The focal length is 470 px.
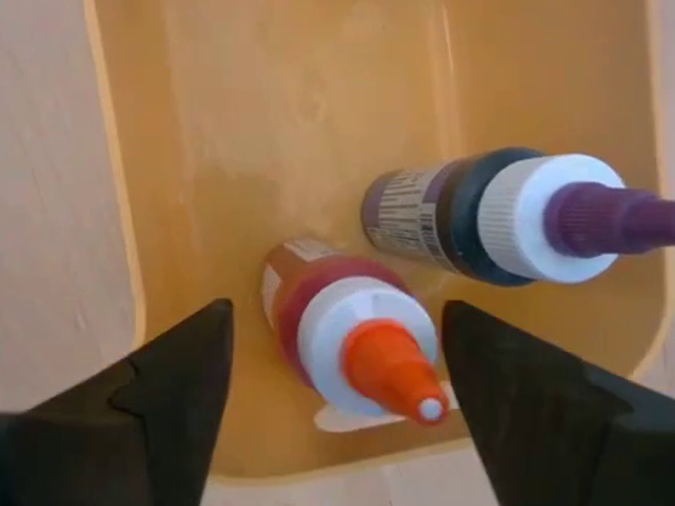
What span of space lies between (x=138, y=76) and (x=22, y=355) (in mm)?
114

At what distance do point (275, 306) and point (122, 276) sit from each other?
0.268 feet

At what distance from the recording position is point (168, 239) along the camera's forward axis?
160mm

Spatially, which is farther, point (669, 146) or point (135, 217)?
point (669, 146)

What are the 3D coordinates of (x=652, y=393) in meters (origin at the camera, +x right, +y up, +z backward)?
(0.044, -0.020, -0.070)

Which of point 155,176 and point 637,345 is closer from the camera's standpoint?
point 637,345

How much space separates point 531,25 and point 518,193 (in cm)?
8.4

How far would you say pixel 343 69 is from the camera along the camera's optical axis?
0.601 ft

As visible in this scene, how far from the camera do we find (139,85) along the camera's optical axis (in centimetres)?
15.0

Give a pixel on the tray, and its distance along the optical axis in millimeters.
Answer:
(178,97), 169 millimeters

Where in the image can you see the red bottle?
[346,329]

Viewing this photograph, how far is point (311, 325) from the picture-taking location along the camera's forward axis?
0.310 feet

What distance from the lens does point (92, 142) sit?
0.166 m

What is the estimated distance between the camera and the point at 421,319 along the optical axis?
93 mm

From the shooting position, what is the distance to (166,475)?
67 mm

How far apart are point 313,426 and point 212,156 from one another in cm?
10.5

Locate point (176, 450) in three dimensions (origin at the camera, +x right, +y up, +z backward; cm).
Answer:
(-2.5, -3.1, -7.1)

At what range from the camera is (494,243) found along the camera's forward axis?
106mm

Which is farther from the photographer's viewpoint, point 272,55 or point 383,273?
point 272,55
